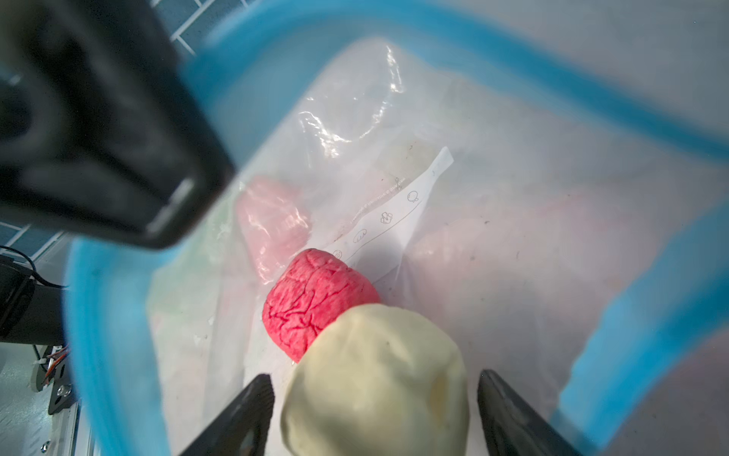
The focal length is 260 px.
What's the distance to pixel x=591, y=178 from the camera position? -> ~6.4 inches
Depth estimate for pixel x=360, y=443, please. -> ~2.9 inches
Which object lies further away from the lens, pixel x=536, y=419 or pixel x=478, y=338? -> pixel x=478, y=338
